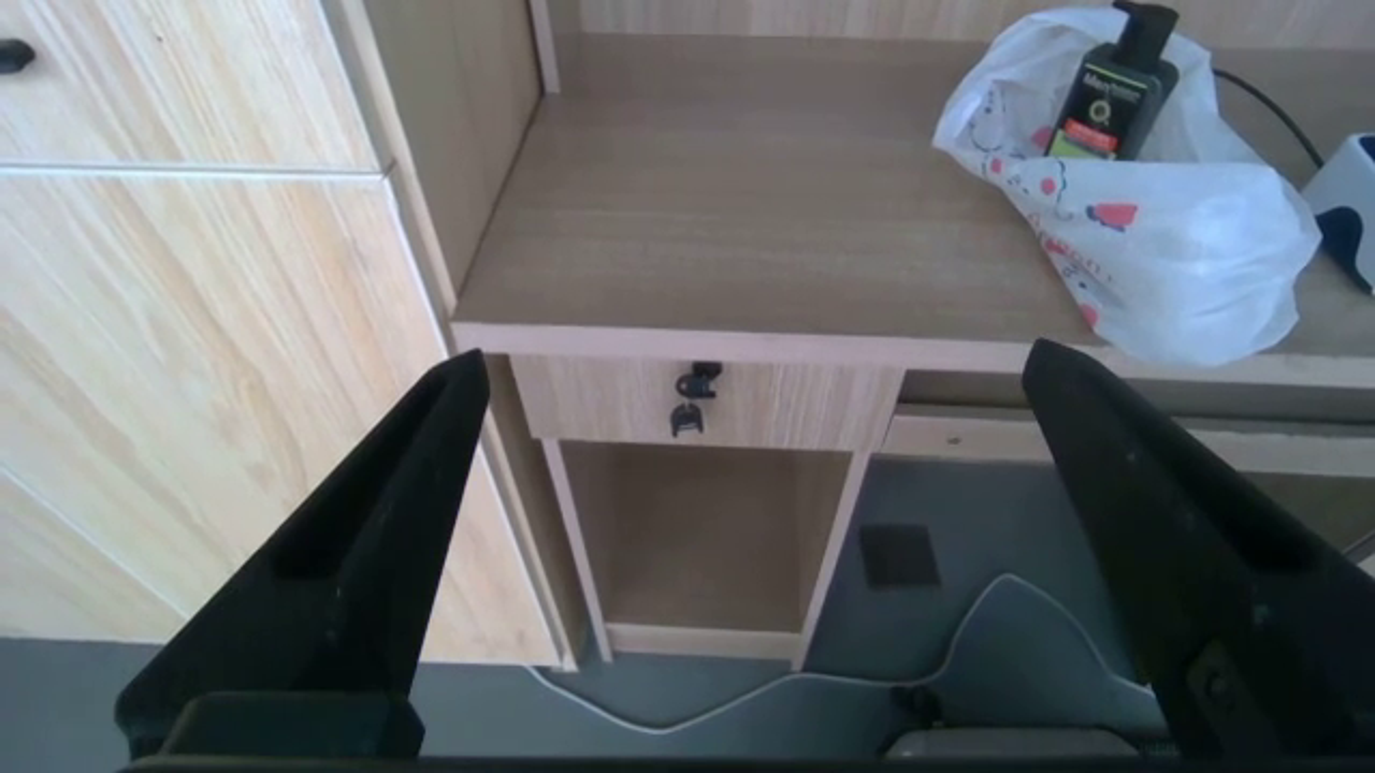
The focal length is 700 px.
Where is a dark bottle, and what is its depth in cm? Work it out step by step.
Location: (1124, 78)
Edges: (1081, 69), (1162, 105)
Apparent size = sqrt((1162 - 1081)**2 + (105 - 69)**2) = 89 px
True size ~ 6.4 cm
Distance = focal length * true size / apparent size = 700 * 6.4 / 89 = 50.3 cm
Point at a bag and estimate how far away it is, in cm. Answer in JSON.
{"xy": [1176, 232], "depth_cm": 41.0}
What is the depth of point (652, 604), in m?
0.962
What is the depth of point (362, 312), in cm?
47.2
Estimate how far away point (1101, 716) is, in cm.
98.4
